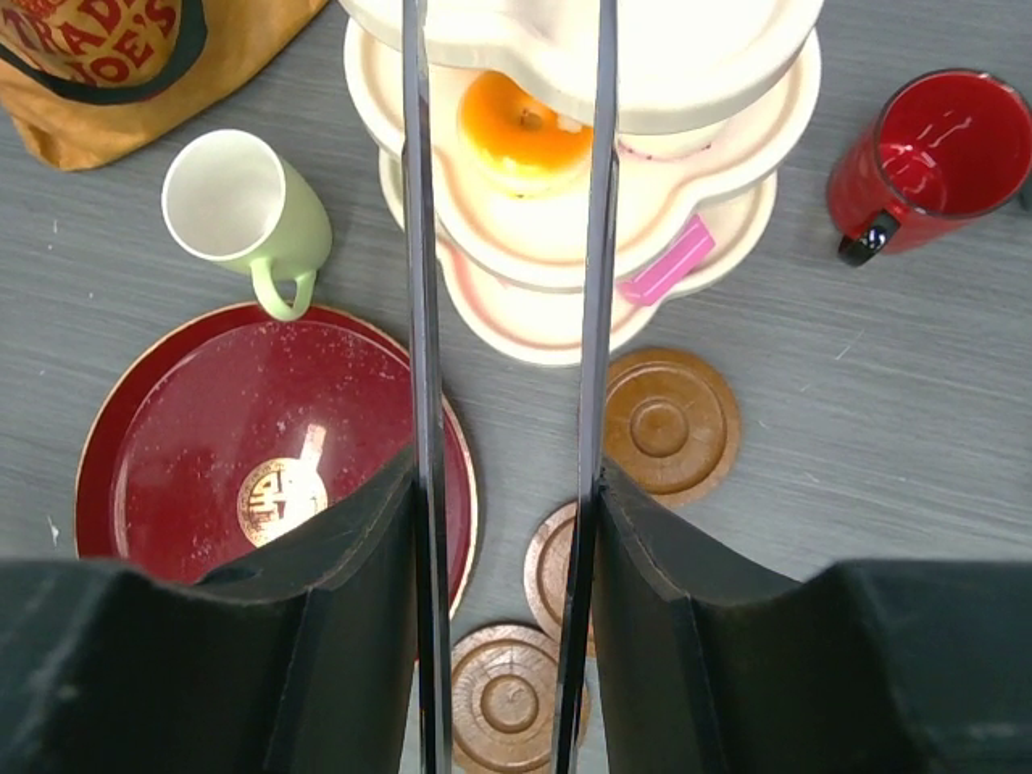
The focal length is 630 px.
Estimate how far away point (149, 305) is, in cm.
49.3
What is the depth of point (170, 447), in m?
0.478
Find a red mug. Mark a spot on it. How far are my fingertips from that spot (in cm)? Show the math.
Where the fingertips would meet: at (506, 462), depth ~ 14.9 cm
Red mug: at (944, 157), depth ~ 41.4 cm
Forward = object depth - fingertip depth = 41.4 - 14.9 = 26.5 cm
Right of the fingertips ~ 28.5 cm
Down from the fingertips ~ -17.0 cm
Distance = sqrt(forward**2 + right**2 + down**2) = sqrt(26.5**2 + 28.5**2 + (-17.0)**2) = 42.5 cm
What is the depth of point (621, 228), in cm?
31.6
